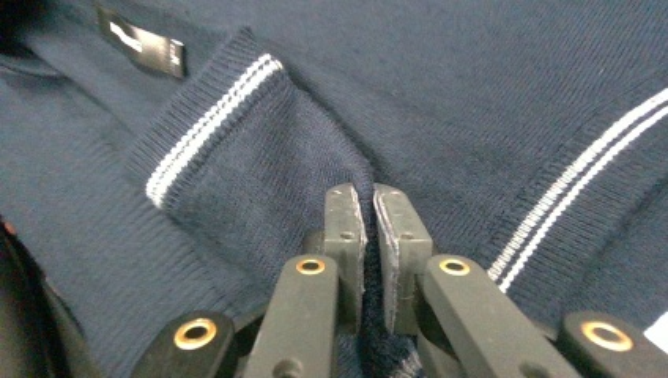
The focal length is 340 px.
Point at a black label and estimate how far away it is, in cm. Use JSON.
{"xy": [153, 51], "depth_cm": 17.0}
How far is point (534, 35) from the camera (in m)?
0.144
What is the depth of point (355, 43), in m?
0.166
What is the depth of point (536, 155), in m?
0.130
